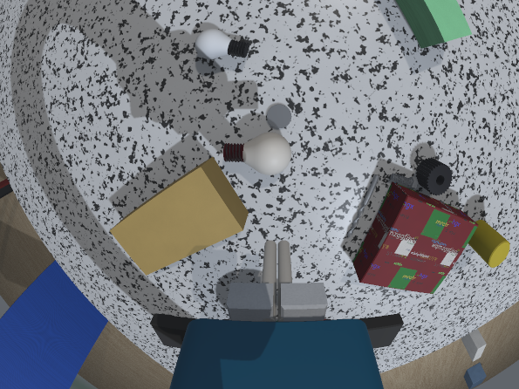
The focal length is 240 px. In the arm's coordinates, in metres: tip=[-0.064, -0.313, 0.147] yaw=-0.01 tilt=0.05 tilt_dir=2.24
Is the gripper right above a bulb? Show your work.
Bulb: pixel (261, 153)
Spot straight below the gripper: (279, 199)
Gap right in the image ≈ -0.011 m
Gap up in the image ≈ 0.045 m
Image right, in the arm's axes = (cos(yaw), sin(yaw)) = (cos(-0.01), sin(-0.01)) = (1.000, -0.010)
Image up, in the arm's axes = (-sin(yaw), cos(yaw)) = (0.010, 1.000)
Move = gap right · image right + gap up · image up = -0.011 · (1.000, -0.010) + 0.045 · (0.010, 1.000) = (-0.011, 0.045) m
Target = tip + move = (-0.064, -0.313) + (-0.011, 0.045) = (-0.075, -0.268) m
Distance to move = √((-0.011)² + 0.045²) = 0.046 m
Lined up (within 0.02 m)? 0.046 ≥ 0.02, so no
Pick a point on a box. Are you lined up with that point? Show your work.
Box: pixel (413, 242)
Spot straight below the gripper: (279, 199)
Gap right in the image ≈ 0.110 m
Gap up in the image ≈ -0.022 m
Image right, in the arm's axes = (cos(yaw), sin(yaw)) = (cos(-0.01), sin(-0.01)) = (1.000, -0.010)
Image up, in the arm's axes = (-sin(yaw), cos(yaw)) = (0.010, 1.000)
Move = gap right · image right + gap up · image up = 0.110 · (1.000, -0.010) + (-0.022) · (0.010, 1.000) = (0.110, -0.023) m
Target = tip + move = (-0.064, -0.313) + (0.110, -0.023) = (0.046, -0.336) m
Distance to move = √(0.110² + (-0.023)²) = 0.112 m
Lined up (within 0.02 m)? 0.112 ≥ 0.02, so no
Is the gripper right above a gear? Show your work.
Gear: pixel (430, 174)
Spot straight below the gripper: (279, 199)
Gap right in the image ≈ 0.120 m
Gap up in the image ≈ 0.032 m
Image right, in the arm's axes = (cos(yaw), sin(yaw)) = (cos(-0.01), sin(-0.01)) = (1.000, -0.010)
Image up, in the arm's axes = (-sin(yaw), cos(yaw)) = (0.010, 1.000)
Move = gap right · image right + gap up · image up = 0.120 · (1.000, -0.010) + 0.032 · (0.010, 1.000) = (0.120, 0.031) m
Target = tip + move = (-0.064, -0.313) + (0.120, 0.031) = (0.056, -0.282) m
Distance to move = √(0.120² + 0.031²) = 0.124 m
Lined up (within 0.02 m)? 0.124 ≥ 0.02, so no
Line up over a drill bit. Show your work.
Drill bit: pixel (365, 203)
Spot straight below the gripper: (279, 199)
Gap right in the image ≈ 0.071 m
Gap up in the image ≈ 0.000 m
Image right, in the arm's axes = (cos(yaw), sin(yaw)) = (cos(-0.01), sin(-0.01)) = (1.000, -0.010)
Image up, in the arm's axes = (-sin(yaw), cos(yaw)) = (0.010, 1.000)
Move = gap right · image right + gap up · image up = 0.071 · (1.000, -0.010) + 0.000 · (0.010, 1.000) = (0.071, -0.001) m
Target = tip + move = (-0.064, -0.313) + (0.071, -0.001) = (0.007, -0.314) m
Distance to move = √(0.071² + (-0.001)²) = 0.071 m
Lined up before the move (within 0.02 m)? 0.071 ≥ 0.02, so no
